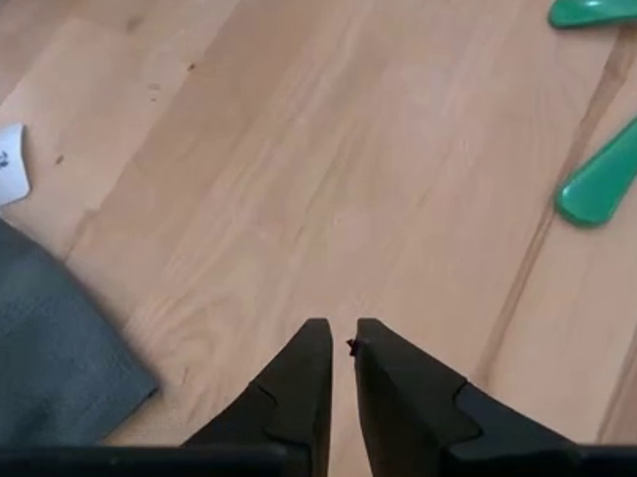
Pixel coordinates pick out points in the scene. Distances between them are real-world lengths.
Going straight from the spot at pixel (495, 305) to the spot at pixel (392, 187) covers 69 mm.
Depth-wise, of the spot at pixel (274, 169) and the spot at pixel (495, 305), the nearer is the spot at pixel (495, 305).
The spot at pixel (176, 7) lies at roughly 296 mm from the camera.
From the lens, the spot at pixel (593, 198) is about 224 mm away.
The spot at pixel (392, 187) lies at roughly 240 mm from the camera.
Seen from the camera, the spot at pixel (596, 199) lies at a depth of 223 mm.
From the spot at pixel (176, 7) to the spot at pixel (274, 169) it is 127 mm.
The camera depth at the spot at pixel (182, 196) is 249 mm.
